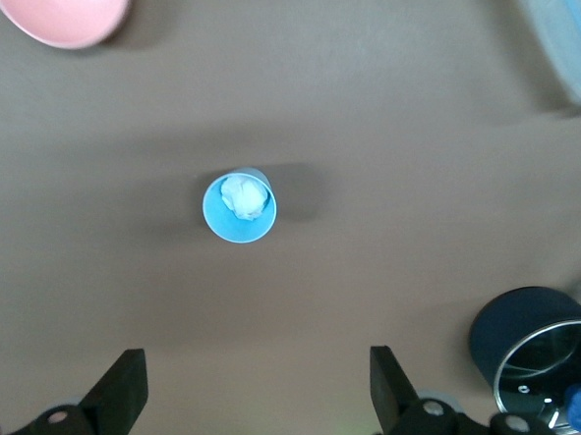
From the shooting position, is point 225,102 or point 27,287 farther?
point 27,287

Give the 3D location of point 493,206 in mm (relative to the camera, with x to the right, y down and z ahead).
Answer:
(255, -14, 480)

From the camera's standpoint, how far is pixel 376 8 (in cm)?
40.4

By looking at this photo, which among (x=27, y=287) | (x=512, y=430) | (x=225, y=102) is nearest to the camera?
(x=512, y=430)

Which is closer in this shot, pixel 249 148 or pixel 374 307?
pixel 249 148

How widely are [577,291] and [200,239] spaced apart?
1.696 feet

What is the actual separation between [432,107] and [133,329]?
49.3 cm

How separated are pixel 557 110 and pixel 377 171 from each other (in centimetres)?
21.8

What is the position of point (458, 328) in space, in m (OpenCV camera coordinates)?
(0.238, 0.158, 0.542)

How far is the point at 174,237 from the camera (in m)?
0.491

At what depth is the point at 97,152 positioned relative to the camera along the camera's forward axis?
454 millimetres

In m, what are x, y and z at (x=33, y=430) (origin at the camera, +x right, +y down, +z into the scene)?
(-0.066, 0.055, 0.097)

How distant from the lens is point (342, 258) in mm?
503

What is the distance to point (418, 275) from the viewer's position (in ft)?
1.681

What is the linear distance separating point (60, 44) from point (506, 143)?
505 millimetres

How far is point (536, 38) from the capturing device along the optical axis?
41.6cm

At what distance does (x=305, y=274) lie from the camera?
0.511 metres

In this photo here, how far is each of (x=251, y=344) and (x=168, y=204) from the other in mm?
232

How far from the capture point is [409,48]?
1.371 feet

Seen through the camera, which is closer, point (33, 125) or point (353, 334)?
point (33, 125)

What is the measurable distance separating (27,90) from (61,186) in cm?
11.5

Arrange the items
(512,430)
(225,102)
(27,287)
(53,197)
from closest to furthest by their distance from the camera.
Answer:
(512,430) → (225,102) → (53,197) → (27,287)

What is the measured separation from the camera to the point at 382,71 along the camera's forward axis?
42.5cm
